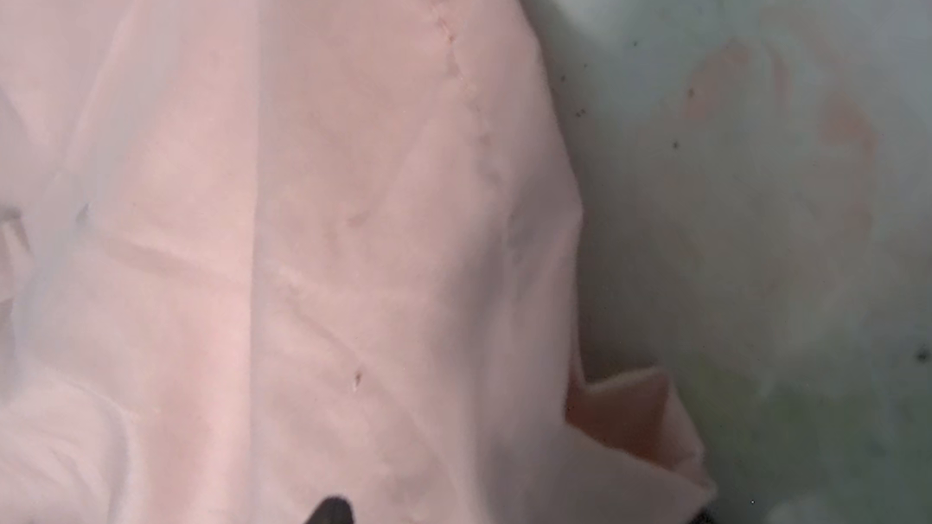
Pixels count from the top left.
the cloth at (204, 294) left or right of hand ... left
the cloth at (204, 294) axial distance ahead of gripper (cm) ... 8
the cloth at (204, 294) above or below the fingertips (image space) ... above
